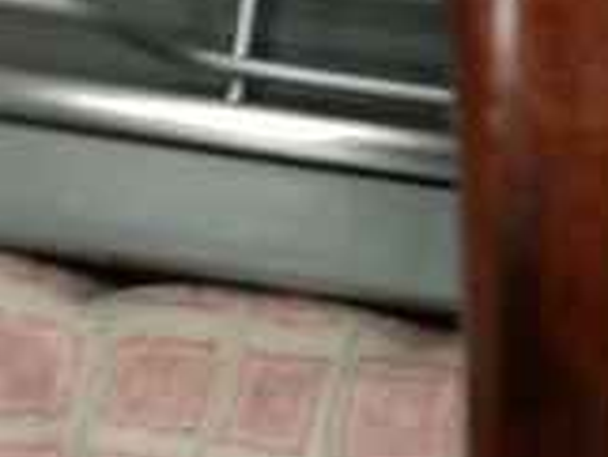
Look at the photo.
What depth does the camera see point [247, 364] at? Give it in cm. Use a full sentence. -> The distance from the camera to point [247, 364] is 19.5 centimetres.
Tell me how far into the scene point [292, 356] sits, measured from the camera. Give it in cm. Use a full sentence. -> From the viewpoint of this photo, point [292, 356] is 19.4 centimetres away.
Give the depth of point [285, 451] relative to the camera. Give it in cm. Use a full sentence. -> Point [285, 451] is at a depth of 18.6 centimetres.
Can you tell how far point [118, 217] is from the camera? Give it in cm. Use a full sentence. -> Seen from the camera, point [118, 217] lies at a depth of 16.8 centimetres.
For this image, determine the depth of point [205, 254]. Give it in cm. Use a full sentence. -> From the lens, point [205, 254] is about 16.8 centimetres away.
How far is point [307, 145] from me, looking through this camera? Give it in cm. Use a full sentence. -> From the viewpoint of this photo, point [307, 145] is 16.7 centimetres away.
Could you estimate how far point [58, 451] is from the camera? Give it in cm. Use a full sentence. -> Point [58, 451] appears at a camera distance of 19.4 centimetres.
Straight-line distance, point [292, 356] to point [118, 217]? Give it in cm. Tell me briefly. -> Straight-line distance, point [292, 356] to point [118, 217]: 4.2 centimetres.
